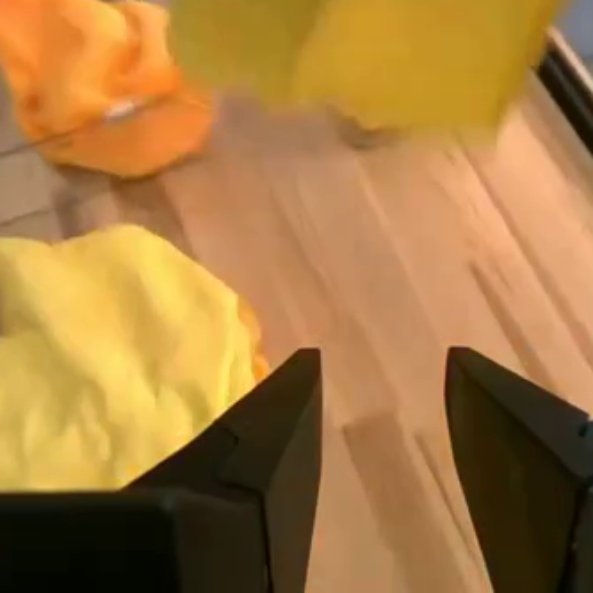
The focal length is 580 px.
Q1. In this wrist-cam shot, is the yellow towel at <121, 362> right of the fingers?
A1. No.

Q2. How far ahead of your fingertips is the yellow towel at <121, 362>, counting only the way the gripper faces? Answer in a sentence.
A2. The yellow towel at <121, 362> lies ahead of the gripper tips, along the gripper axis, by 0.205 m.

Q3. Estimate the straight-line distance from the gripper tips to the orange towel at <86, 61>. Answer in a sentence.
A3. The gap between the jaw tips and the orange towel at <86, 61> is about 0.371 m.

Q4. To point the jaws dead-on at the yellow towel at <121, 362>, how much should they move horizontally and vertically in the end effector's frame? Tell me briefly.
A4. Go 0.139 m to the left and 0.113 m down.

